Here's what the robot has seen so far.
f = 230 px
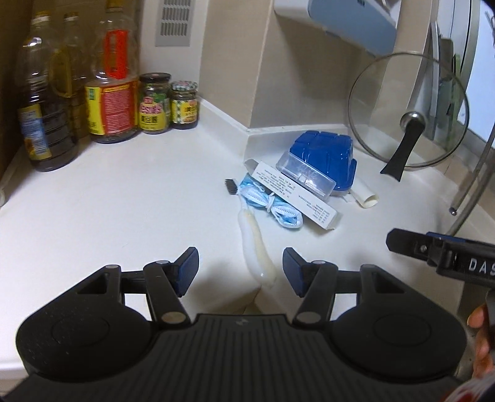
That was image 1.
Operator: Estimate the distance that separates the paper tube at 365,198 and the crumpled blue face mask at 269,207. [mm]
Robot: Between the paper tube at 365,198 and the crumpled blue face mask at 269,207, the distance is 180 mm.
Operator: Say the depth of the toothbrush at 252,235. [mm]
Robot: The range from the camera to the toothbrush at 252,235 is 278 mm.
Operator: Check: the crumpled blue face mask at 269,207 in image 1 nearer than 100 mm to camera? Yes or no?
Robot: No.
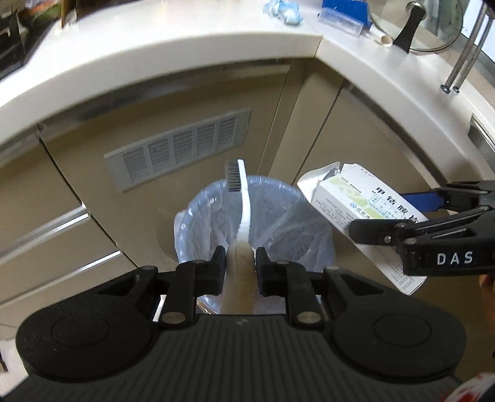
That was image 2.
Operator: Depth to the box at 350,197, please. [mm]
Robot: The z-distance from the camera to the box at 350,197 is 178 mm.
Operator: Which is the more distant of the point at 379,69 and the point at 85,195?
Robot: Looking at the point at 379,69 and the point at 85,195, the one further back is the point at 85,195.
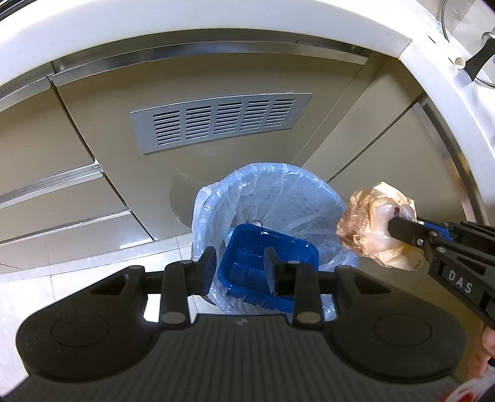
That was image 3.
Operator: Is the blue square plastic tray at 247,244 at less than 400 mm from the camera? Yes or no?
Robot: Yes.
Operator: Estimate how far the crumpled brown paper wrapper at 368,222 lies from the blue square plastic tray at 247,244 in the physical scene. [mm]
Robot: Between the blue square plastic tray at 247,244 and the crumpled brown paper wrapper at 368,222, the distance is 112 mm.
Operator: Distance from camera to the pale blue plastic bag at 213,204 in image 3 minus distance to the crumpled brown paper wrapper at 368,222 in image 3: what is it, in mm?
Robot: Subtracting the depth of the crumpled brown paper wrapper at 368,222 in image 3 from that of the pale blue plastic bag at 213,204 in image 3 gives 124 mm.
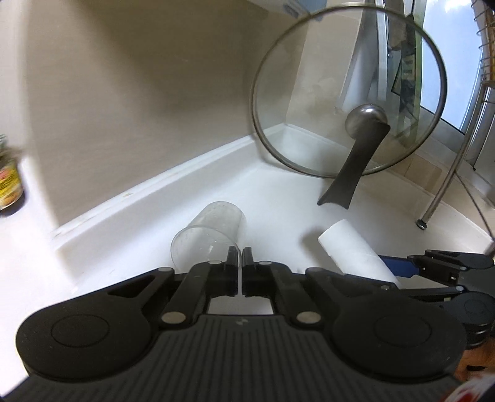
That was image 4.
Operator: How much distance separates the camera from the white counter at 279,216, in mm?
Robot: The white counter at 279,216 sits 311 mm from the camera.
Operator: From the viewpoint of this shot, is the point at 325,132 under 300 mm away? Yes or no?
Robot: No.
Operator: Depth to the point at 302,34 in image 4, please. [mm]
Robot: The point at 302,34 in image 4 sits 359 mm from the camera.
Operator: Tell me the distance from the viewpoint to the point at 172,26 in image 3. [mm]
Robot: The camera sees the point at 172,26 in image 3 at a depth of 121 mm.
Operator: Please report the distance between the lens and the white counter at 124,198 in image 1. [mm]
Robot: From where the picture was taken, the white counter at 124,198 in image 1 is about 292 mm away.
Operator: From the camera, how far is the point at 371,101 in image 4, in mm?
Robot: Relative to the camera, the point at 371,101 in image 4 sits at a depth of 397 mm.
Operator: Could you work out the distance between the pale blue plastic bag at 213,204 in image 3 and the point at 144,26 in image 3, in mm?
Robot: As the crow flies, the pale blue plastic bag at 213,204 in image 3 to the point at 144,26 in image 3 is 227 mm.
